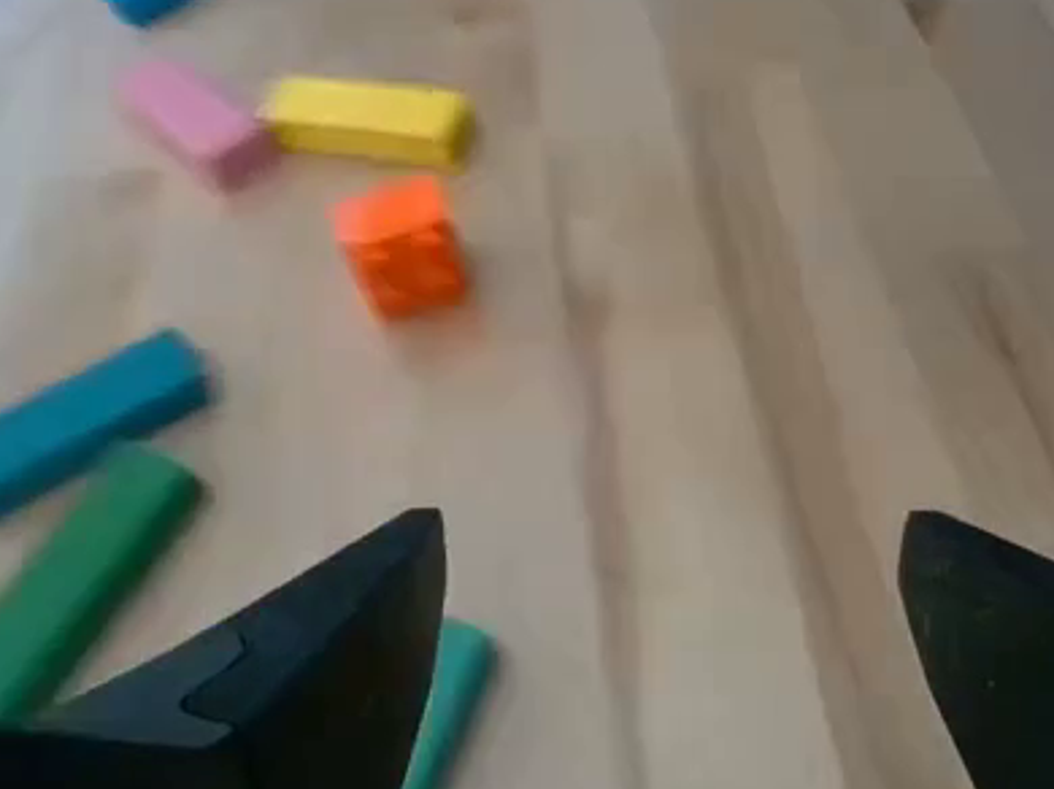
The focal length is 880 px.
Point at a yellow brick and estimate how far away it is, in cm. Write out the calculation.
Location: (371, 112)
Opposite edges: (266, 110), (468, 131)
Apparent size = sqrt((468 - 266)^2 + (131 - 110)^2) = 203 px
Actual size: about 7.3 cm
Depth = focal length * actual size / apparent size = 880 * 7.3 / 203 = 31.6 cm
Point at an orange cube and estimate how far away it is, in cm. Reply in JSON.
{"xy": [401, 241], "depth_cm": 24.7}
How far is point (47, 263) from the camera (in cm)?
29.6
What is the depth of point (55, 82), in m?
0.354
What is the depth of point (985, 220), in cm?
26.7
